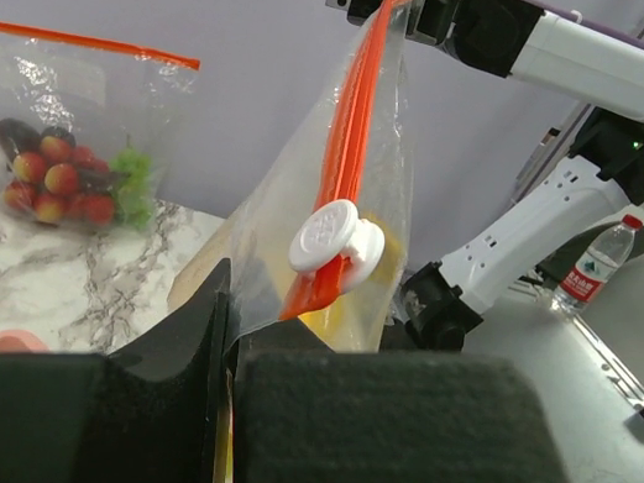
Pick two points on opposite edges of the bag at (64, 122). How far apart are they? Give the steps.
Actual size ≈ 22.3 cm
Edges: (44, 221), (82, 37)
Apparent size = √((82 - 44)² + (221 - 37)²) = 188 px
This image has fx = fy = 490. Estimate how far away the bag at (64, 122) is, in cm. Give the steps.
Depth = focal length · actual size / apparent size = 490 · 22.3 / 188 = 58.1 cm
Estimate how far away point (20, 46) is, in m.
0.556
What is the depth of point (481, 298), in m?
0.550
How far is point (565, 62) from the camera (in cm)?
39.8
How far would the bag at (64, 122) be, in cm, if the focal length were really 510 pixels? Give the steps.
Depth = focal length · actual size / apparent size = 510 · 22.3 / 188 = 60.5 cm
